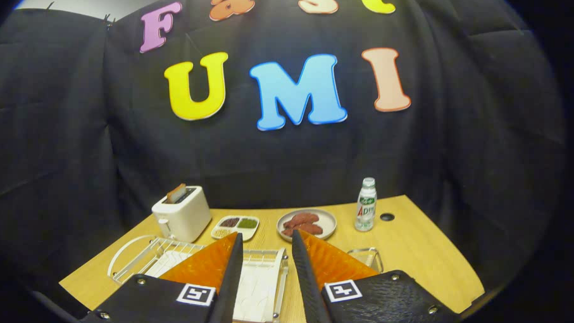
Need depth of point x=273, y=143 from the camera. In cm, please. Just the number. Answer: 78.2
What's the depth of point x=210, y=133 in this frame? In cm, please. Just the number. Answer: 78.5
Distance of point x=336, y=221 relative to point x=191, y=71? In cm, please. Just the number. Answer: 86.1
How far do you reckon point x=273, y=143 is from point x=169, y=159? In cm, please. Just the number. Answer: 48.2
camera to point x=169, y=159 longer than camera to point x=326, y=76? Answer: yes
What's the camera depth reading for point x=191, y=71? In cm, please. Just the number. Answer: 72.3
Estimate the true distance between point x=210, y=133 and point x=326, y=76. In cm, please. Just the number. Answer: 52.4
